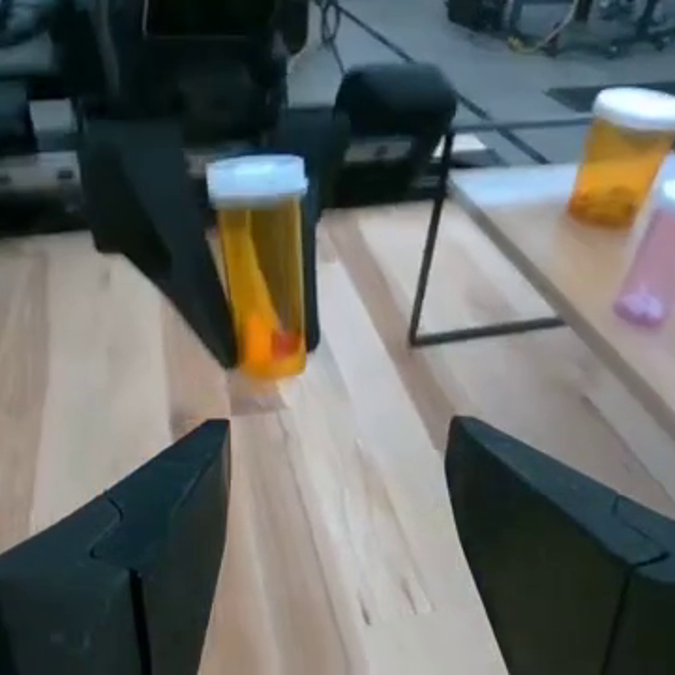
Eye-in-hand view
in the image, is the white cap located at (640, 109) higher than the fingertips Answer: Yes.
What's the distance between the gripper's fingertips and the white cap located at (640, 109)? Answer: Approximately 30.3cm.
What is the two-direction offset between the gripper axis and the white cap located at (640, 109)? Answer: You'd move 17.4cm right and 5.8cm up.
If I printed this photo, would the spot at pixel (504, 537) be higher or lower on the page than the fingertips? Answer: In the photo, the spot at pixel (504, 537) appears lower than the fingertips.
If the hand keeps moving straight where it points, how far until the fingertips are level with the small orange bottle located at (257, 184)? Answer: 6.1cm more.
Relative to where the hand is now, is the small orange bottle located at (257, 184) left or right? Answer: From what I can see, left.
